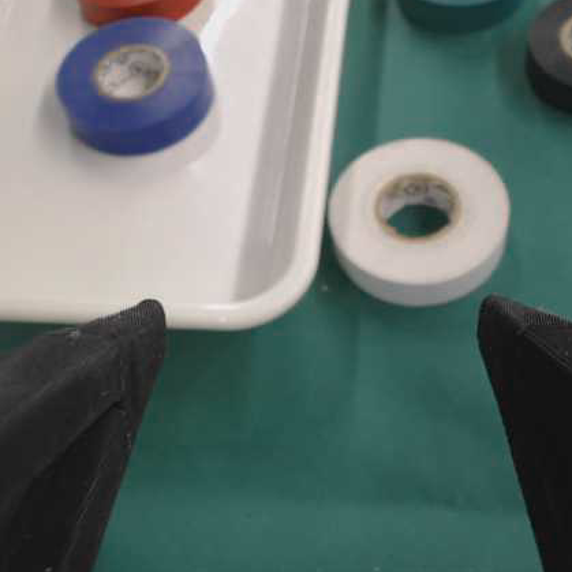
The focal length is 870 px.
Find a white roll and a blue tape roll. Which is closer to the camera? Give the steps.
White roll: at (430, 270), depth ≈ 35.0 cm
Blue tape roll: at (133, 86), depth ≈ 43.6 cm
Compare the depths: 35.0 < 43.6
Answer: white roll
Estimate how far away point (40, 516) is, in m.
0.13
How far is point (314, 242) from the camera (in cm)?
33.7
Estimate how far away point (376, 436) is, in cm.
33.7
